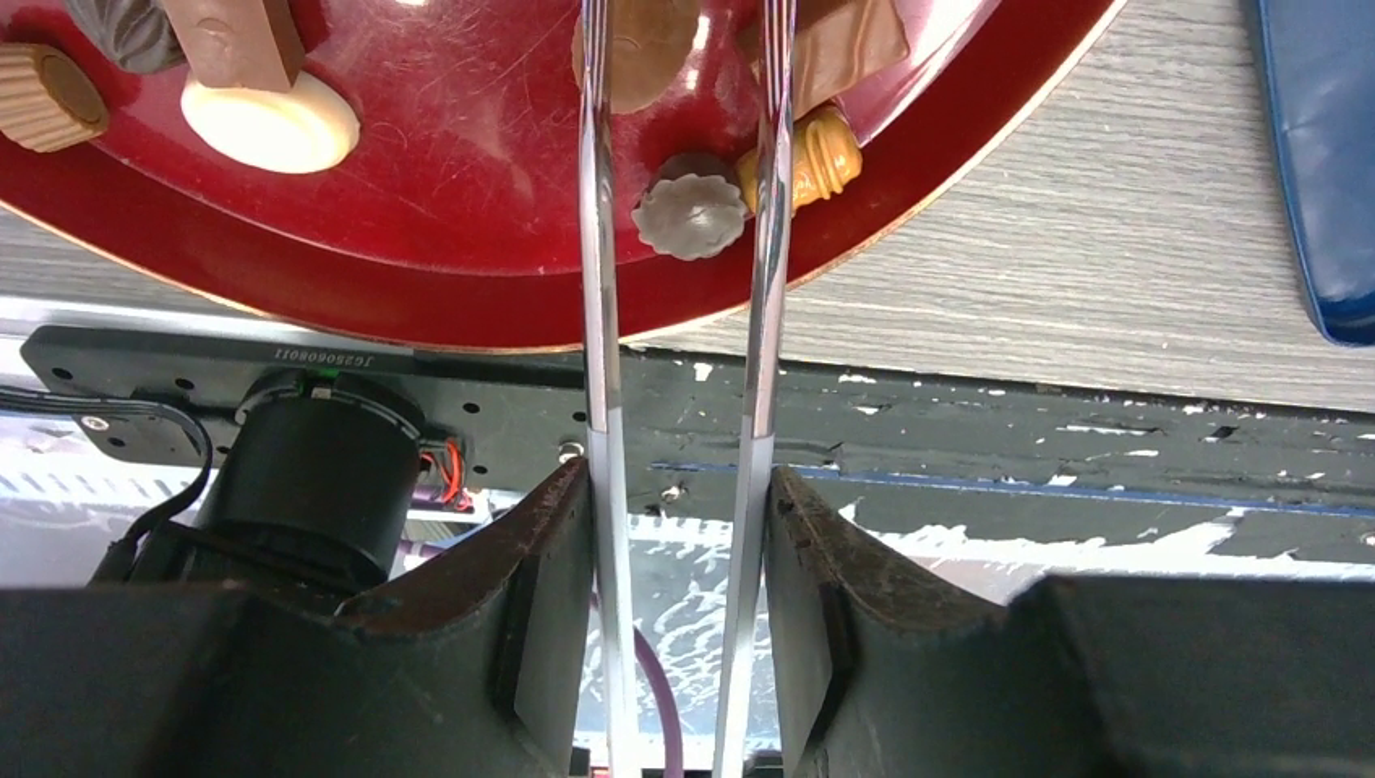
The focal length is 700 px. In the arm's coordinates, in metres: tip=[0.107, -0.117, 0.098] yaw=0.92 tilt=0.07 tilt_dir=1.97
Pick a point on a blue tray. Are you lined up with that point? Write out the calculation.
Blue tray: at (1310, 33)
Spot straight below the gripper: (669, 249)
Gap right in the image ≈ 0.155 m
Gap up in the image ≈ 0.059 m
Image right, in the arm's axes = (cos(yaw), sin(yaw)) = (cos(0.92), sin(0.92)) = (0.606, 0.796)
Image up, in the arm's axes = (-sin(yaw), cos(yaw)) = (-0.796, 0.606)
Move = gap right × image right + gap up × image up = 0.155 × (0.606, 0.796) + 0.059 × (-0.796, 0.606) = (0.047, 0.159) m
Goal = tip + move = (0.107, -0.117) + (0.047, 0.159) = (0.154, 0.042) m
Length of the move = √(0.047² + 0.159²) = 0.166 m
Lined up (within 0.02 m)? 0.166 ≥ 0.02, so no
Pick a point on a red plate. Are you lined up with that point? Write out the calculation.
Red plate: at (407, 247)
Spot straight below the gripper: (669, 249)
Gap right in the image ≈ -0.080 m
Gap up in the image ≈ -0.003 m
Image right, in the arm's axes = (cos(yaw), sin(yaw)) = (cos(0.92), sin(0.92)) = (0.606, 0.796)
Image up, in the arm's axes = (-sin(yaw), cos(yaw)) = (-0.796, 0.606)
Move = gap right × image right + gap up × image up = -0.080 × (0.606, 0.796) + (-0.003) × (-0.796, 0.606) = (-0.046, -0.065) m
Goal = tip + move = (0.107, -0.117) + (-0.046, -0.065) = (0.061, -0.182) m
Length of the move = √((-0.046)² + (-0.065)²) = 0.080 m
Lined up (within 0.02 m)? 0.080 ≥ 0.02, so no
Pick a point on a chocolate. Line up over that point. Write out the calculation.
Chocolate: at (245, 55)
Spot straight below the gripper: (669, 249)
Gap right in the image ≈ -0.092 m
Gap up in the image ≈ 0.060 m
Image right, in the arm's axes = (cos(yaw), sin(yaw)) = (cos(0.92), sin(0.92)) = (0.606, 0.796)
Image up, in the arm's axes = (-sin(yaw), cos(yaw)) = (-0.796, 0.606)
Move = gap right × image right + gap up × image up = -0.092 × (0.606, 0.796) + 0.060 × (-0.796, 0.606) = (-0.104, -0.037) m
Goal = tip + move = (0.107, -0.117) + (-0.104, -0.037) = (0.003, -0.154) m
Length of the move = √((-0.104)² + (-0.037)²) = 0.110 m
Lined up before moving (within 0.02 m)? 0.110 ≥ 0.02, so no
